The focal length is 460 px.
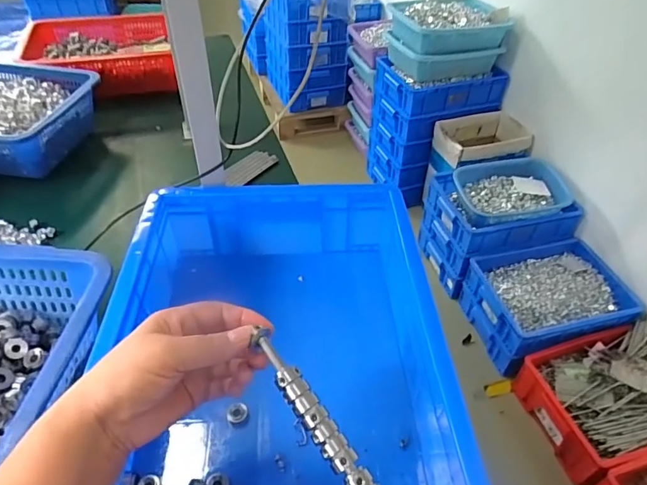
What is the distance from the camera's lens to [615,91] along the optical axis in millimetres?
1366

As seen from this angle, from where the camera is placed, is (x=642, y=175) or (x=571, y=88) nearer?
(x=642, y=175)

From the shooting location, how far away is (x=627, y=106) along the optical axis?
1.33m

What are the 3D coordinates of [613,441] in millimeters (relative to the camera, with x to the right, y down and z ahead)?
(698, 480, 1079)

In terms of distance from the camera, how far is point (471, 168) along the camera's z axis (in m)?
1.59

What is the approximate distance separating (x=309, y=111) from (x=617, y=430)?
185.2cm

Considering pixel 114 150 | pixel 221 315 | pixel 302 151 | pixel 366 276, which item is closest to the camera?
pixel 221 315

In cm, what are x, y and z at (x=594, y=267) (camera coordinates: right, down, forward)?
(90.0, 8.3, 149.5)

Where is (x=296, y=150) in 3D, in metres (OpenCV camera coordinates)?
(-0.142, -0.497, 2.463)

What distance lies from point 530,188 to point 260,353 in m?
1.48

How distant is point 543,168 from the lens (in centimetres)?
157.1

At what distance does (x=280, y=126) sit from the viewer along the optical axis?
2373 millimetres

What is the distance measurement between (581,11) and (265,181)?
1.27 metres

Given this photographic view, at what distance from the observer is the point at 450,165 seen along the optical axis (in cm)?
163.2

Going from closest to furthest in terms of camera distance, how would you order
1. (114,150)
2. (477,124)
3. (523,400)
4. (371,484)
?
(371,484) < (114,150) < (523,400) < (477,124)

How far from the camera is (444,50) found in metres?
1.59

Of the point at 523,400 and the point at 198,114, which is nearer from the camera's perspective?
the point at 198,114

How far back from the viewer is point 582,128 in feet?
5.09

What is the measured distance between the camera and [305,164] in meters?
2.52

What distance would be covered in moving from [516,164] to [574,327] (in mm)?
592

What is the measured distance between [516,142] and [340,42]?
0.94 meters

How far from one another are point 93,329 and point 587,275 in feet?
4.94

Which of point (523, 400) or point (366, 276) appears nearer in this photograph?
point (366, 276)
